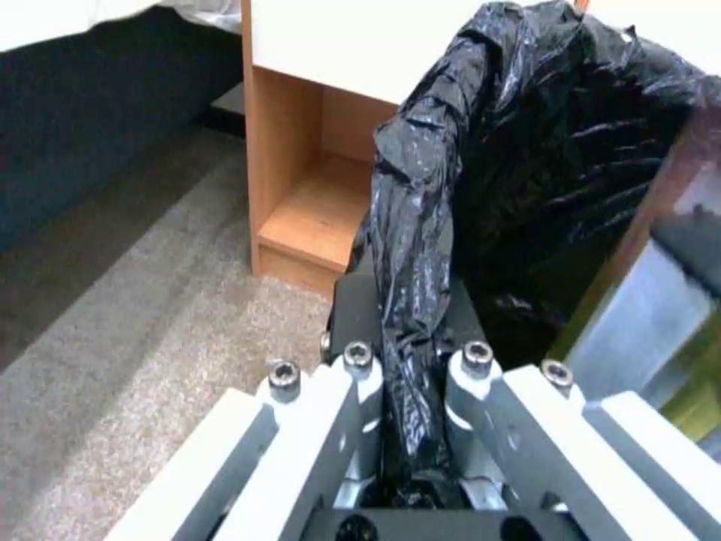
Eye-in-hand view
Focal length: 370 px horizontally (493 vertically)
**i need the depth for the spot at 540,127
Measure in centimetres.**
16.1

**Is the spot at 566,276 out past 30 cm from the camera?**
No

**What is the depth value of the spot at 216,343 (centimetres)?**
55.6

